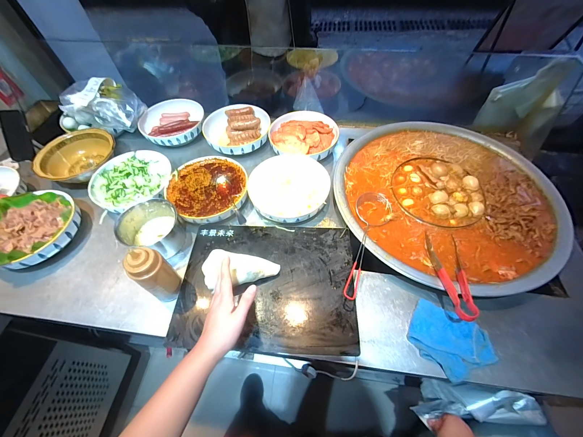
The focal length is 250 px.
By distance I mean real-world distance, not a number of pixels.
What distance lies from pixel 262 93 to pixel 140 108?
1.467 ft

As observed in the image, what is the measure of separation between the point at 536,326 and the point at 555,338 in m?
0.039

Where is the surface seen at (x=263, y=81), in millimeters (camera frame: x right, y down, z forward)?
(-118, -571, 1056)

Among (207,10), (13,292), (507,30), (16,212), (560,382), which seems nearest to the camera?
(560,382)

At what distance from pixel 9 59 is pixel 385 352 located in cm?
154.4

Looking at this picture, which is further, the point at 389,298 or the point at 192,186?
the point at 192,186

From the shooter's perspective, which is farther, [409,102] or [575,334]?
[409,102]

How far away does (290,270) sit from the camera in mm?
601

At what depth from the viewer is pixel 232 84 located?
107.4 centimetres

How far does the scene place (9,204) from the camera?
0.683m

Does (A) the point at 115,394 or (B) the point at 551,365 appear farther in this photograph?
(A) the point at 115,394

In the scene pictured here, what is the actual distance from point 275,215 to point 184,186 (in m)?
0.286

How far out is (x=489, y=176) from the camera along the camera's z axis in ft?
2.421

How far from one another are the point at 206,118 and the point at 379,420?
137.7 centimetres

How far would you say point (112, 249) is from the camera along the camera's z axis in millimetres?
680

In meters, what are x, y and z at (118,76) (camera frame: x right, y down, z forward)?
(-0.966, -0.789, 1.411)

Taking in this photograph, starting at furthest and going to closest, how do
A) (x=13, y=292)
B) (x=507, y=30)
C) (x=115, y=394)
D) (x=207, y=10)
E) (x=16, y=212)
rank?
1. (x=507, y=30)
2. (x=115, y=394)
3. (x=207, y=10)
4. (x=16, y=212)
5. (x=13, y=292)

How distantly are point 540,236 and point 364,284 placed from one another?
449 mm

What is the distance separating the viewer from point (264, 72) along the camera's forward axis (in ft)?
3.560

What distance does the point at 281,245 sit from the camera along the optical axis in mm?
643

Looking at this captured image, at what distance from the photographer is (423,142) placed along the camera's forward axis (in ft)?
2.720

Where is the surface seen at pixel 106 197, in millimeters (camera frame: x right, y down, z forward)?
(-537, -61, 737)

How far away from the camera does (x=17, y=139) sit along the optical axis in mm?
781
